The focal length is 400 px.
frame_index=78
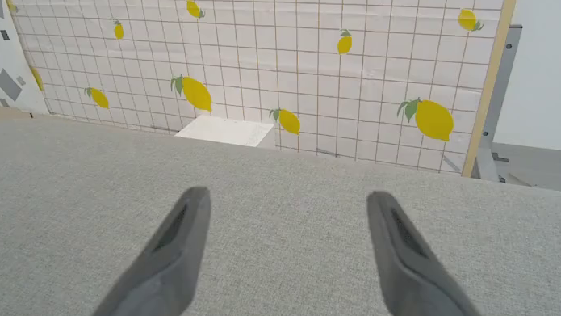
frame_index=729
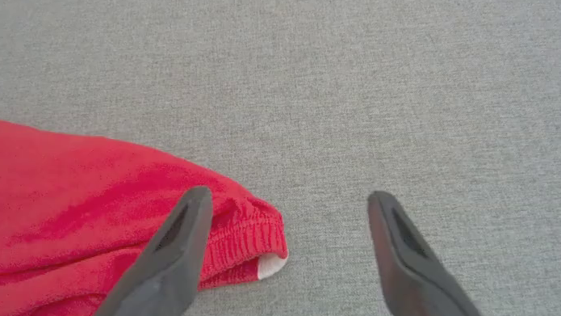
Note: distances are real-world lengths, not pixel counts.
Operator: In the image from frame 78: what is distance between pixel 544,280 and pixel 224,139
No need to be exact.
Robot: A straight line from pixel 544,280 to pixel 224,139 would be 0.76 m long.
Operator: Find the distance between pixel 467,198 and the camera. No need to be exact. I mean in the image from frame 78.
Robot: From where the picture was taken, pixel 467,198 is about 0.37 m away.
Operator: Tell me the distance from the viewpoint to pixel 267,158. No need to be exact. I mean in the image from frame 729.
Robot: The image puts pixel 267,158 at a depth of 0.22 m.
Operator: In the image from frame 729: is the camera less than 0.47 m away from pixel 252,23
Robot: yes
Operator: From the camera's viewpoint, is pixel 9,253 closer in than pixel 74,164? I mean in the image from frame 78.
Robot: yes
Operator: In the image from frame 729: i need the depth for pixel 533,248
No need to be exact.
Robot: The depth of pixel 533,248 is 0.19 m.
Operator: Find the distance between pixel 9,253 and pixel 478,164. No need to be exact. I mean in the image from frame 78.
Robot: Pixel 9,253 and pixel 478,164 are 0.91 m apart.
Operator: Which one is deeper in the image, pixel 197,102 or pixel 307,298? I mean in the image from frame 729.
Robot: As for pixel 307,298 and pixel 197,102, the farther away is pixel 197,102.
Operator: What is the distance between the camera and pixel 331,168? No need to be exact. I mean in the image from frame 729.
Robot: From where the picture was taken, pixel 331,168 is about 0.21 m away.
